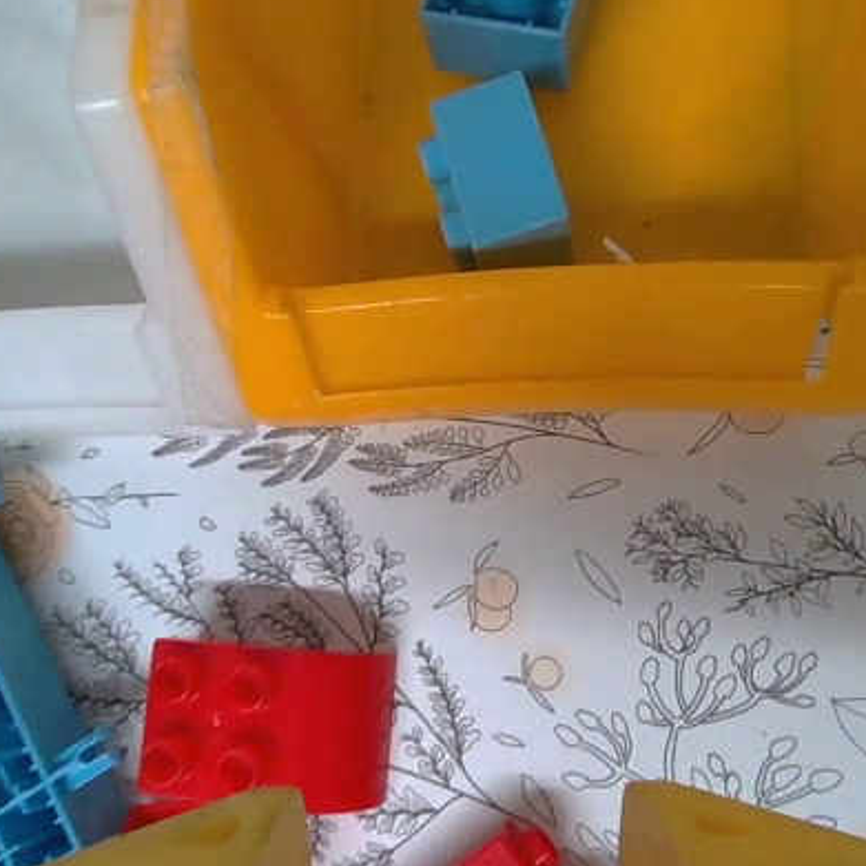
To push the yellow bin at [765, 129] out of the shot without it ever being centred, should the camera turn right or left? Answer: left
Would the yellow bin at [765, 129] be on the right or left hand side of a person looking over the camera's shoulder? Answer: right
